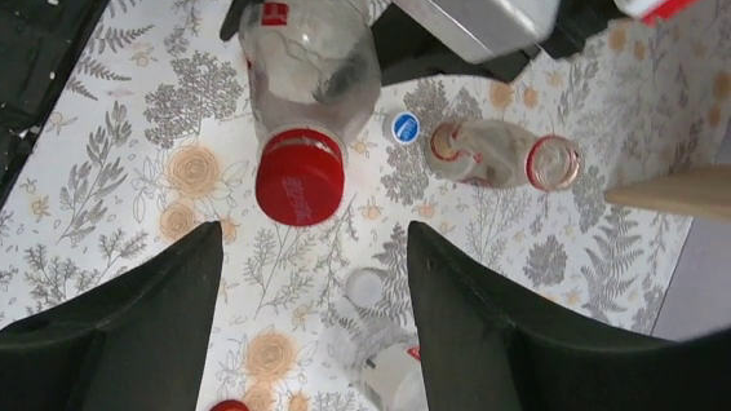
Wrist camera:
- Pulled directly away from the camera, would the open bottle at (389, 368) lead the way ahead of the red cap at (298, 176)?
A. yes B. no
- A. yes
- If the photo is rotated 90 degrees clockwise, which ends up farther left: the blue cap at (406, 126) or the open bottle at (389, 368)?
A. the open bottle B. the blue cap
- A. the open bottle
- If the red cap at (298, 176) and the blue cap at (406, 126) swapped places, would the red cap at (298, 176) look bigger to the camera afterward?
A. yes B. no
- B. no
